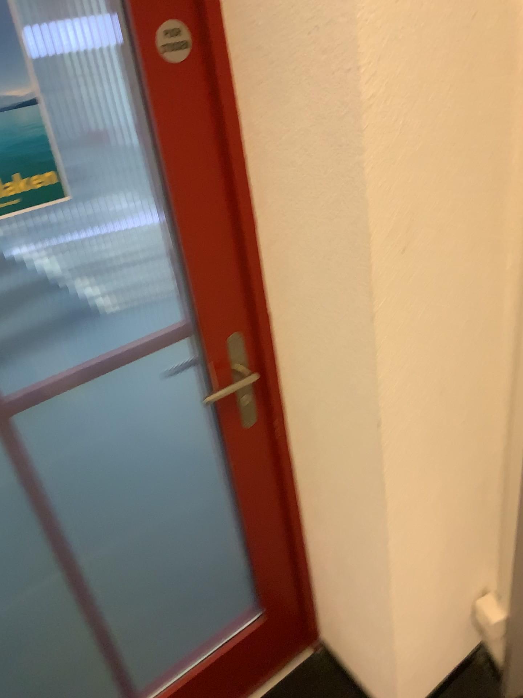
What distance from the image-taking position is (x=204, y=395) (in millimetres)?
1179

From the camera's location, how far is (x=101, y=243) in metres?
2.09

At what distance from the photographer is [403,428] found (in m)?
1.03

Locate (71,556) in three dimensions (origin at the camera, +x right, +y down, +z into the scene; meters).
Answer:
(-0.38, 0.43, 1.15)

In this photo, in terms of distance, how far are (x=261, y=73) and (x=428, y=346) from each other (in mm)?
516

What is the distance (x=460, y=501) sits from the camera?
1.27 metres

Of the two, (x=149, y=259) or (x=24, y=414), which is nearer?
(x=24, y=414)

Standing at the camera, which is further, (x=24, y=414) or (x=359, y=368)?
(x=24, y=414)

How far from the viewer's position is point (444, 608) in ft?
4.57

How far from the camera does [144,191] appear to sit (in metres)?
1.39

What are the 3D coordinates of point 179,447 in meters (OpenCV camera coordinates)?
(-0.17, 0.23, 1.24)

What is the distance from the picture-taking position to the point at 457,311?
40.1 inches

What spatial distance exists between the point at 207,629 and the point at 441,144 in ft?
4.10

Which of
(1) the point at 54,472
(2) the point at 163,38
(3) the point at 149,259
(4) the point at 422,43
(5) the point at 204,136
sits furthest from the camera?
(3) the point at 149,259

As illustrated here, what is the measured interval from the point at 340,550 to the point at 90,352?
29.1 inches

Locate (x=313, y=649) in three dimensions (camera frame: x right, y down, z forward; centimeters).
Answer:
(15, 88, 165)

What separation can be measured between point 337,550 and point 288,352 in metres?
0.51

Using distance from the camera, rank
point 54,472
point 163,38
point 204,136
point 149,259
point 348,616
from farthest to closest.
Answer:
point 149,259
point 348,616
point 54,472
point 204,136
point 163,38

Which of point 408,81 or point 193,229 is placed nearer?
point 408,81

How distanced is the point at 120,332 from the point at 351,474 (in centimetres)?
71

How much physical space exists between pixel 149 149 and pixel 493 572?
126 centimetres

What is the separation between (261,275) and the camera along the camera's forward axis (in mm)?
1113

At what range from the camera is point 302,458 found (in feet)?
4.27
